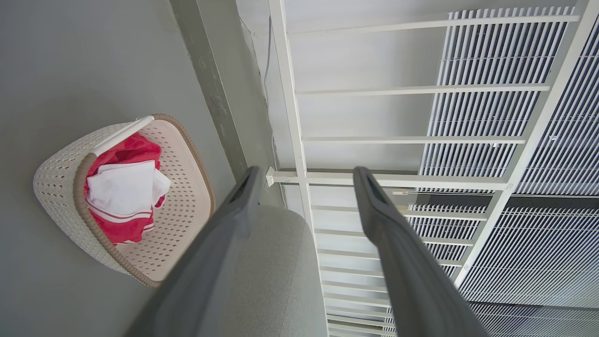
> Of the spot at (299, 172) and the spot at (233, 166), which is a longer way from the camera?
spot at (299, 172)
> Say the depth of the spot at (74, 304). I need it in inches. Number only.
14.7
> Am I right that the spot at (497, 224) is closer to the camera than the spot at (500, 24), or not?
No.
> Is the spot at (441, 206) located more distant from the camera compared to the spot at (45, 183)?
Yes.
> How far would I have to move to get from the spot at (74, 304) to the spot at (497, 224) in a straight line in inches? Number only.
60.4
